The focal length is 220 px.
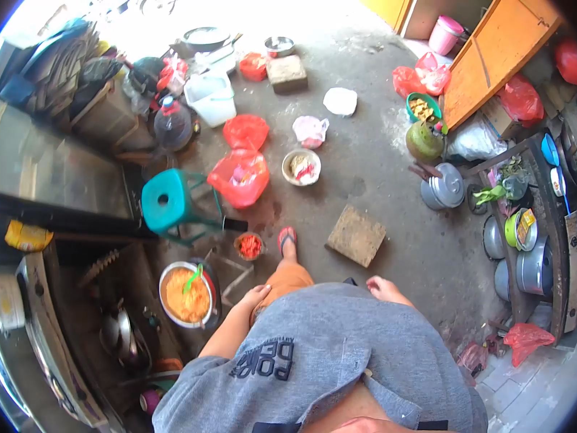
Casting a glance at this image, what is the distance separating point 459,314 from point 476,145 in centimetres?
122.4

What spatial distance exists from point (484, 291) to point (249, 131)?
2151mm

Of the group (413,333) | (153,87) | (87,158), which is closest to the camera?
(413,333)

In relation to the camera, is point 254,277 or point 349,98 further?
point 349,98

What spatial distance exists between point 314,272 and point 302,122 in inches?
36.80

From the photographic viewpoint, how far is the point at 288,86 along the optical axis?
1.413 meters

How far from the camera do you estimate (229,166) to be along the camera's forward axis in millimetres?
1148

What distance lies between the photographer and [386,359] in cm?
18.4

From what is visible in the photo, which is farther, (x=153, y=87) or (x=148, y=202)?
(x=153, y=87)

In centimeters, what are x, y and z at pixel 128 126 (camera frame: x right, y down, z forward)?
(-108.1, -61.6, 112.3)

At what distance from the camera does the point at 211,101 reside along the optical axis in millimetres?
1175

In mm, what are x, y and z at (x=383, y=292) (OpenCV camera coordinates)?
(238, 189, 496)

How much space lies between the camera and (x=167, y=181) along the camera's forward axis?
2.996 feet

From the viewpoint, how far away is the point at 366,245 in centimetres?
113.5

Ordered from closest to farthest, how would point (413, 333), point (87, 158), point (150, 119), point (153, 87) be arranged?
point (413, 333) → point (87, 158) → point (153, 87) → point (150, 119)

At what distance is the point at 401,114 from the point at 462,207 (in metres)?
0.816

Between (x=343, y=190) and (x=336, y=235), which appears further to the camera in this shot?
(x=343, y=190)

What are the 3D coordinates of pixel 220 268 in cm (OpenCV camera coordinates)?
(-37.8, 28.7, 117.7)

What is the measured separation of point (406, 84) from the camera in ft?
4.375

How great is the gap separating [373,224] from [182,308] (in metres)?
1.025

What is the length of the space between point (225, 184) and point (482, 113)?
1.602 meters

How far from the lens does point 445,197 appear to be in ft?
3.569

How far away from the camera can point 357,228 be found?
1.154m
